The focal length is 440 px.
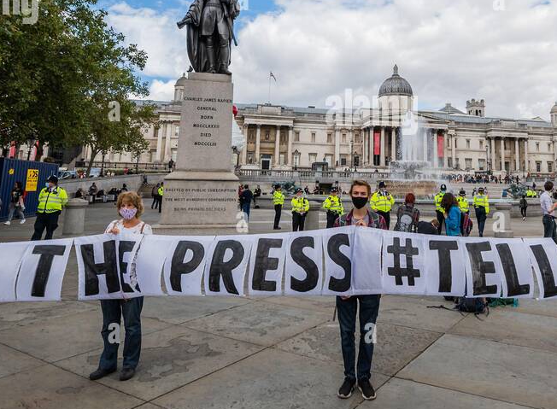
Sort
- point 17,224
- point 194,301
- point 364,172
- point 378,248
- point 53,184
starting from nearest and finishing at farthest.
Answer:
point 378,248 < point 194,301 < point 53,184 < point 17,224 < point 364,172

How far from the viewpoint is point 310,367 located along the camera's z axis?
5101 millimetres

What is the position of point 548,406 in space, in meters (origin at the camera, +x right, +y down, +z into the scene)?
(2.45, 1.82, 3.79)

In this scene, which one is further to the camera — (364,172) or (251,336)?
(364,172)

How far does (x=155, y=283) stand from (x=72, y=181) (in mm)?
39371

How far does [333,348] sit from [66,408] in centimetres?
272

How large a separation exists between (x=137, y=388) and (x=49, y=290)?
1616 mm

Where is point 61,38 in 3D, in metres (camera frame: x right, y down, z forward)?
(-12.19, -9.95, 28.08)

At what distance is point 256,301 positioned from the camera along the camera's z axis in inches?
321

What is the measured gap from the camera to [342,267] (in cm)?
471

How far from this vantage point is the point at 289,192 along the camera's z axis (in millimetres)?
40146

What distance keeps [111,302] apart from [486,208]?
14.6 meters

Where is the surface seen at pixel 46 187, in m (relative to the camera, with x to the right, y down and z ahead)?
(-5.92, -0.61, 13.41)

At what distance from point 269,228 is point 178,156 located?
213 inches

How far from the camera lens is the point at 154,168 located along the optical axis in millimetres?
83174

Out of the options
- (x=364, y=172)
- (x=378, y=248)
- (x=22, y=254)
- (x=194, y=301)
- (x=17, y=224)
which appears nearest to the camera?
(x=378, y=248)

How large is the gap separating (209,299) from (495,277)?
5.30 meters

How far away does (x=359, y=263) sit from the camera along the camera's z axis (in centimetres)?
461

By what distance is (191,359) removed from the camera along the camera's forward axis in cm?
554

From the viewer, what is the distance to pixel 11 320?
7.62m

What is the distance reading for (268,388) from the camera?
464cm

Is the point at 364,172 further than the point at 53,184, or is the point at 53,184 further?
the point at 364,172

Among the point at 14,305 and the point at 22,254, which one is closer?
the point at 22,254
